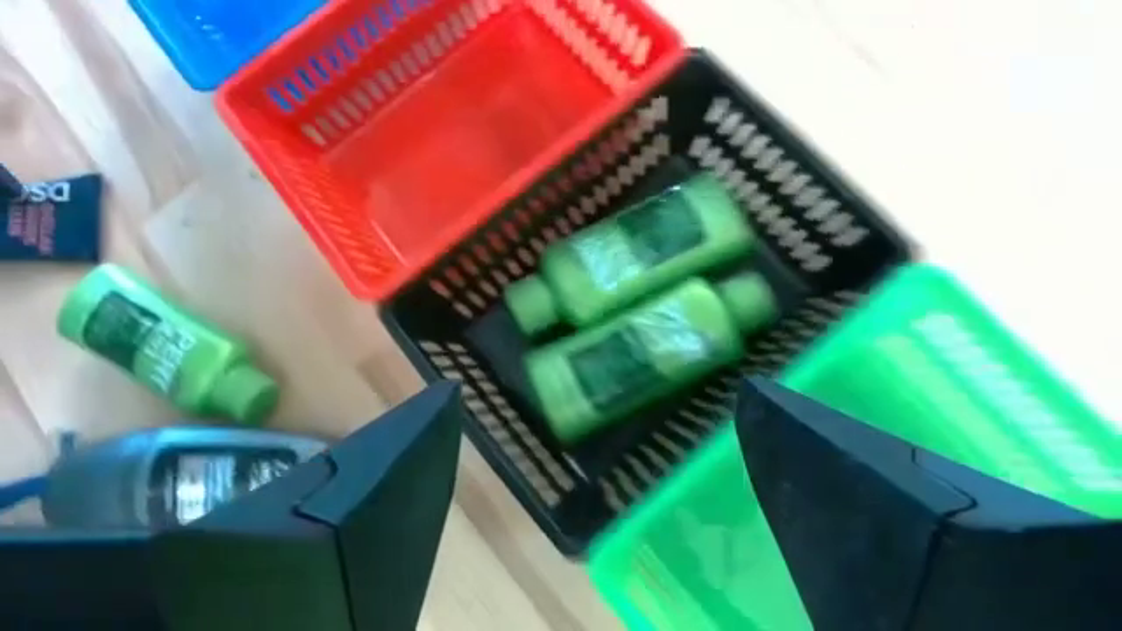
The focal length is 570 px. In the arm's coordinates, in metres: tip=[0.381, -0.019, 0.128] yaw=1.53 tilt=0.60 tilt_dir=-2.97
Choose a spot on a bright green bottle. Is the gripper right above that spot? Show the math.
Bright green bottle: at (628, 360)
Spot straight below the gripper: (626, 429)
Offset right in the image ≈ 0.002 m
Offset up in the image ≈ 0.025 m
Image right, in the arm's axes = (cos(yaw), sin(yaw)) = (cos(1.53), sin(1.53)) = (0.041, 0.999)
Image up, in the arm's axes = (-sin(yaw), cos(yaw)) = (-0.999, 0.041)
Move = offset right * image right + offset up * image up = 0.002 * (0.041, 0.999) + 0.025 * (-0.999, 0.041) = (-0.025, 0.003) m
Target = tip + move = (0.381, -0.019) + (-0.025, 0.003) = (0.356, -0.016) m
Length of the move = sqrt((-0.025)^2 + 0.003^2) = 0.025 m
Lined up (within 0.02 m)? 0.025 >= 0.02, so no
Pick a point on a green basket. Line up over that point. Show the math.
Green basket: at (921, 367)
Spot straight below the gripper: (626, 429)
Offset right in the image ≈ 0.110 m
Offset up in the image ≈ 0.023 m
Image right, in the arm's axes = (cos(yaw), sin(yaw)) = (cos(1.53), sin(1.53)) = (0.041, 0.999)
Image up, in the arm's axes = (-sin(yaw), cos(yaw)) = (-0.999, 0.041)
Move = offset right * image right + offset up * image up = 0.110 * (0.041, 0.999) + 0.023 * (-0.999, 0.041) = (-0.018, 0.111) m
Target = tip + move = (0.381, -0.019) + (-0.018, 0.111) = (0.363, 0.092) m
Length of the move = sqrt((-0.018)^2 + 0.111^2) = 0.112 m
Lined up to begin with (within 0.02 m)? 0.112 >= 0.02, so no
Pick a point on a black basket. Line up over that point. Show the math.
Black basket: at (698, 125)
Spot straight below the gripper: (626, 429)
Offset right in the image ≈ 0.032 m
Offset up in the image ≈ 0.120 m
Image right, in the arm's axes = (cos(yaw), sin(yaw)) = (cos(1.53), sin(1.53)) = (0.041, 0.999)
Image up, in the arm's axes = (-sin(yaw), cos(yaw)) = (-0.999, 0.041)
Move = offset right * image right + offset up * image up = 0.032 * (0.041, 0.999) + 0.120 * (-0.999, 0.041) = (-0.119, 0.037) m
Target = tip + move = (0.381, -0.019) + (-0.119, 0.037) = (0.262, 0.018) m
Length of the move = sqrt((-0.119)^2 + 0.037^2) = 0.125 m
Lined up to begin with (within 0.02 m)? 0.125 >= 0.02, so no
